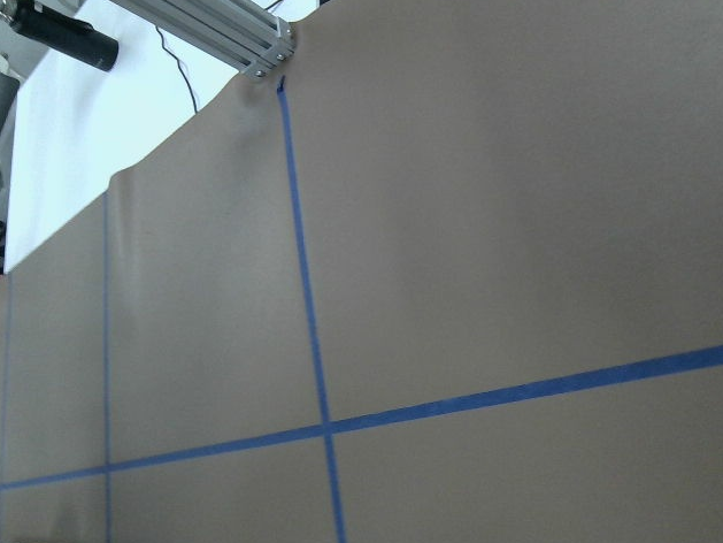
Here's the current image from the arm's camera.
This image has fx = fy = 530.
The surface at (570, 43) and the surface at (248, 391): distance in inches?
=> Approx. 16.0 in.
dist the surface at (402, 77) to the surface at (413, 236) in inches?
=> Approx. 5.5 in.
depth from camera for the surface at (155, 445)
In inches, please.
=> Approx. 24.3 in.
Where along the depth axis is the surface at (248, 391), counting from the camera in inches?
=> Approx. 20.5 in.
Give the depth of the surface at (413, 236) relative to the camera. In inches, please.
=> Approx. 16.5 in.
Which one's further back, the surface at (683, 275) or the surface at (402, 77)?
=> The surface at (402, 77).
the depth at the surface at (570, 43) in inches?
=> Approx. 14.1 in.
